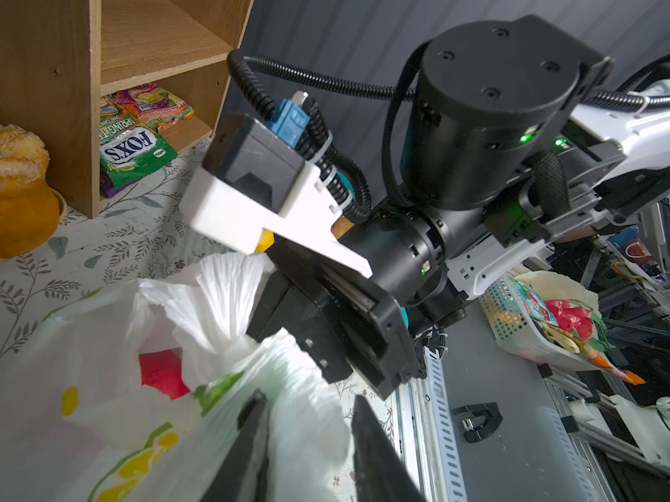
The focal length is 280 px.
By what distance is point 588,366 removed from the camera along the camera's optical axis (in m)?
0.745

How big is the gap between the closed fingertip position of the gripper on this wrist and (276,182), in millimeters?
80

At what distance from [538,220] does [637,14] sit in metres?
0.608

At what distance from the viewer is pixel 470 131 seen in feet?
0.386

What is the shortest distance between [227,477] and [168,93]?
642 millimetres

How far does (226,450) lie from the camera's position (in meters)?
0.090

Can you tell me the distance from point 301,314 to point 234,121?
8.7cm

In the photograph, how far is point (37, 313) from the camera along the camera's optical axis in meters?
0.260

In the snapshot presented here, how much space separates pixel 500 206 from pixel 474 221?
0.024m

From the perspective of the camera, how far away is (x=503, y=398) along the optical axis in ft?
2.054

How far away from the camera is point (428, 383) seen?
0.525 m

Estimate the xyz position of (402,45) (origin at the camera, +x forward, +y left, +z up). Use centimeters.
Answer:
(55.1, -12.6, 36.5)

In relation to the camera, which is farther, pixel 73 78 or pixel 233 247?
pixel 73 78

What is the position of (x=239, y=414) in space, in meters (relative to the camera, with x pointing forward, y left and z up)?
(0.095, 0.034, -0.053)

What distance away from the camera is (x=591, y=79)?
0.128 metres

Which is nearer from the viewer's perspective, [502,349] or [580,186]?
[580,186]

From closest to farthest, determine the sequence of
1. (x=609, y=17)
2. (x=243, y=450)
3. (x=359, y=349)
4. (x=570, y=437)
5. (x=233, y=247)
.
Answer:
1. (x=243, y=450)
2. (x=233, y=247)
3. (x=359, y=349)
4. (x=609, y=17)
5. (x=570, y=437)

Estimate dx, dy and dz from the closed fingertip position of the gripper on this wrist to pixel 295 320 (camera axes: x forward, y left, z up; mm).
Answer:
(49, 11, 18)

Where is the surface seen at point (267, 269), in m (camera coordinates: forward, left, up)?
(0.167, 0.041, -0.010)

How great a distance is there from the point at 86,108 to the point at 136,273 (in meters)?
0.180

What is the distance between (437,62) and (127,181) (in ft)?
1.302

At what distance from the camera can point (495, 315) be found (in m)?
0.754

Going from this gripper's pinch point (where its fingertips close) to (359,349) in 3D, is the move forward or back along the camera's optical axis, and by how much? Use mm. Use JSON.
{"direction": "forward", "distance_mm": 64}

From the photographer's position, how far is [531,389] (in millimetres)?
708

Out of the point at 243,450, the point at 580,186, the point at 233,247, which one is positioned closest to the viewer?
the point at 243,450

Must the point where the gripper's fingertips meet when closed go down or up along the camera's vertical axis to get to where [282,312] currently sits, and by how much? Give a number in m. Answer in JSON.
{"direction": "up", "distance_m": 0.020}

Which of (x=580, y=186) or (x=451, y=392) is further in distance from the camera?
(x=451, y=392)
